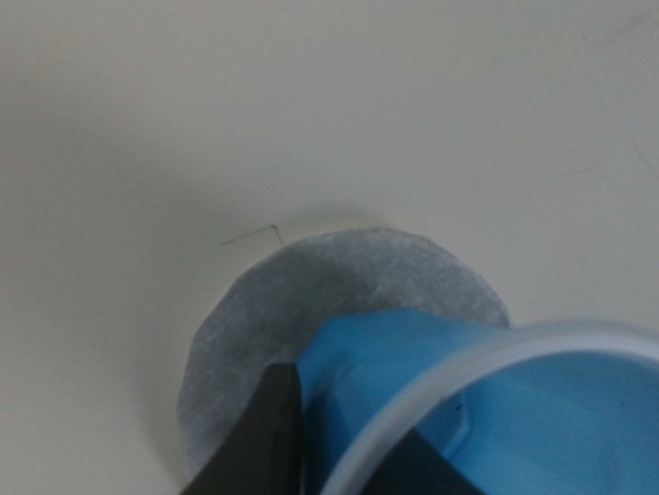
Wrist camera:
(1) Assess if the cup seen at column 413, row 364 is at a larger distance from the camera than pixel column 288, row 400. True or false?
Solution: true
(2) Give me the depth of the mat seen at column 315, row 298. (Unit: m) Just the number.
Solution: 0.151
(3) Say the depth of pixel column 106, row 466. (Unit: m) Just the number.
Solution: 0.151
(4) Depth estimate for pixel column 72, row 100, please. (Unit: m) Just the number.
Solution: 0.156
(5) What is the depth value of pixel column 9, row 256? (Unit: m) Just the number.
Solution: 0.151
